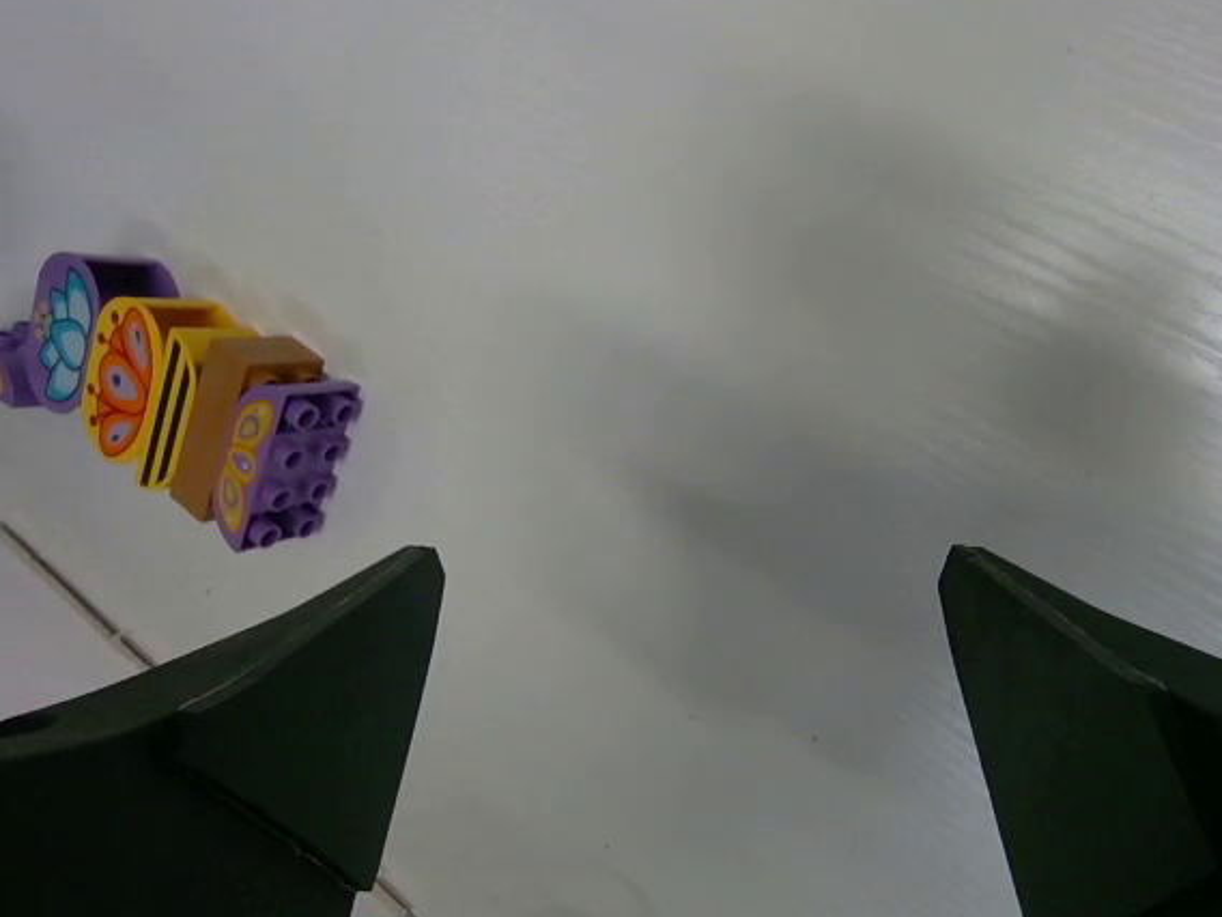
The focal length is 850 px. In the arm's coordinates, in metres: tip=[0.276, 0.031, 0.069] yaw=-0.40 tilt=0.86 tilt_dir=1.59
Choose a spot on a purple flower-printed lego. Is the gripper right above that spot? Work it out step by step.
Purple flower-printed lego: at (16, 392)
Spot straight below the gripper: (822, 502)
Offset right in the picture: about -0.328 m
Offset up in the picture: about 0.026 m
Picture right, in the arm's axes = (cos(yaw), sin(yaw)) = (cos(-0.40), sin(-0.40)) = (0.921, -0.389)
Picture up, in the arm's axes = (-sin(yaw), cos(yaw)) = (0.389, 0.921)
Move = offset right * picture right + offset up * picture up = -0.328 * (0.921, -0.389) + 0.026 * (0.389, 0.921) = (-0.292, 0.152) m
New position = tip + move = (0.276, 0.031) + (-0.292, 0.152) = (-0.016, 0.183) m
Distance to move = sqrt((-0.292)^2 + 0.152^2) = 0.329 m
Lined up (within 0.02 m)? 0.329 >= 0.02, so no
